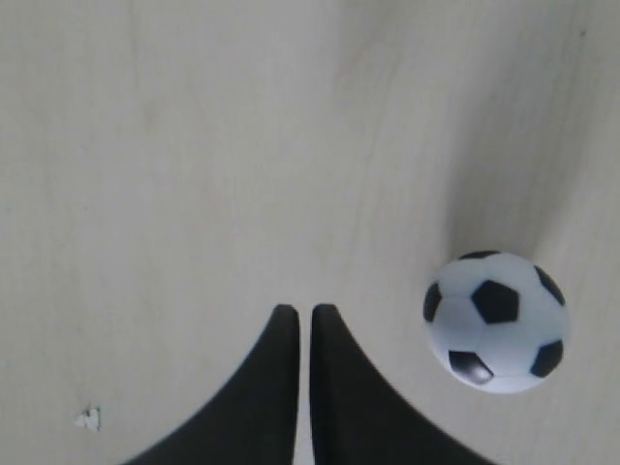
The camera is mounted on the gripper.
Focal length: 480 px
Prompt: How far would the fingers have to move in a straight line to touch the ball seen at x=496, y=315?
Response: Roughly 4.6 cm.

